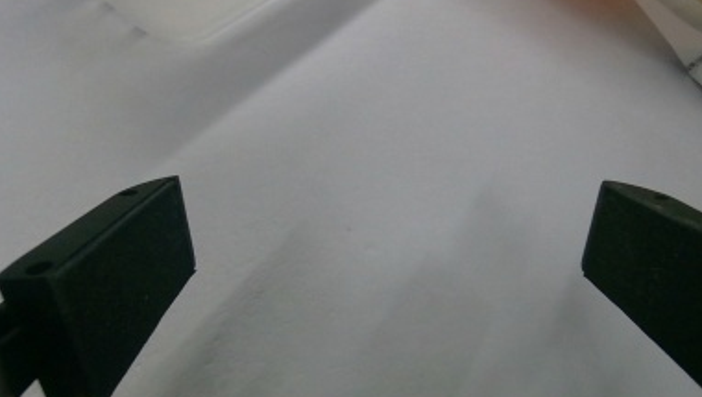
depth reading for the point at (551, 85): 0.157 meters
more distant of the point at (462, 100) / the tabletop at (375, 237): the point at (462, 100)
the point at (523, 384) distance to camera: 0.105 meters
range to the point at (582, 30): 0.172 meters
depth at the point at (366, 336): 0.112 meters
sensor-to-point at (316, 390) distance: 0.106 meters
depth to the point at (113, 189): 0.137 meters
